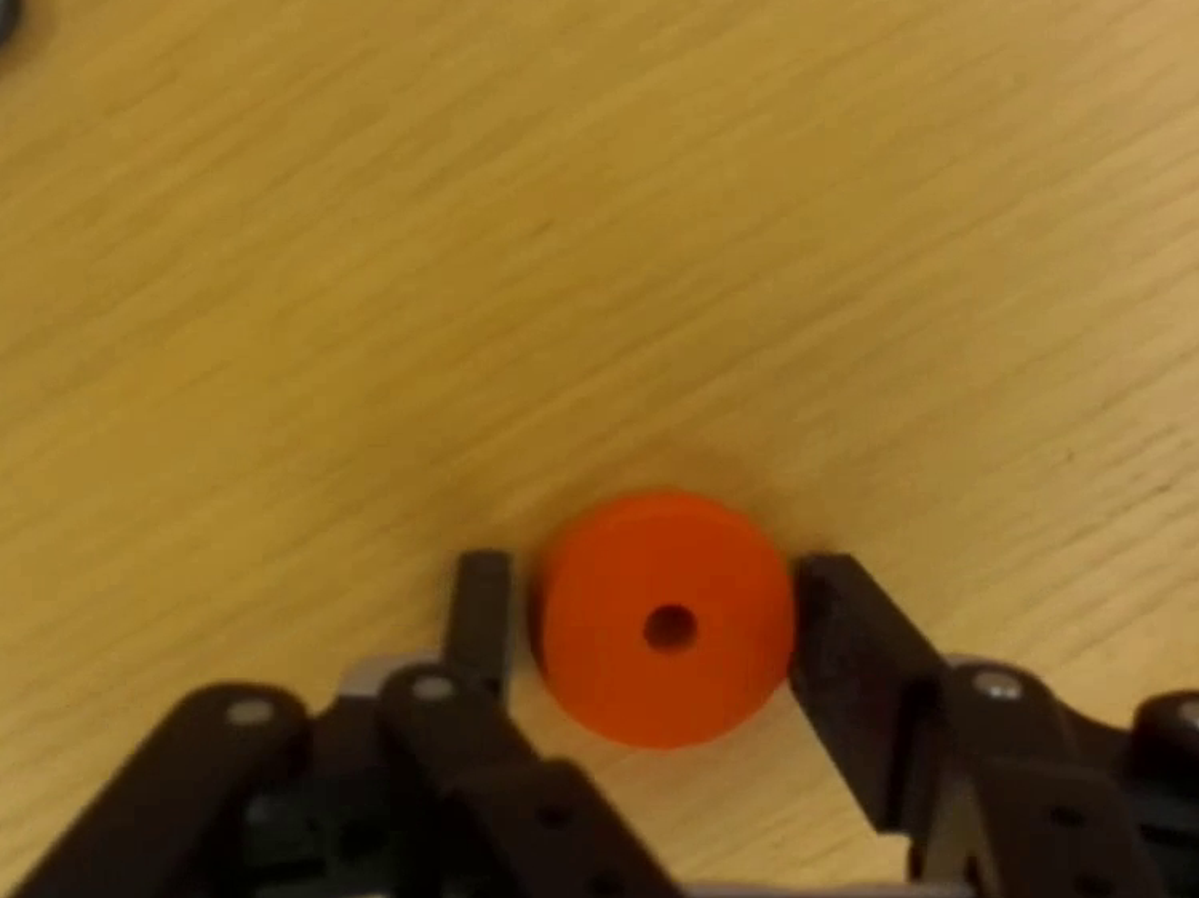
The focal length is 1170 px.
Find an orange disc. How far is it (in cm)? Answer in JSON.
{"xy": [661, 590], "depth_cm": 15.2}
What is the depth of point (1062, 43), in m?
0.146
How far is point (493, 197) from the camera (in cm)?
14.9
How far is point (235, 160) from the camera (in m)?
0.147
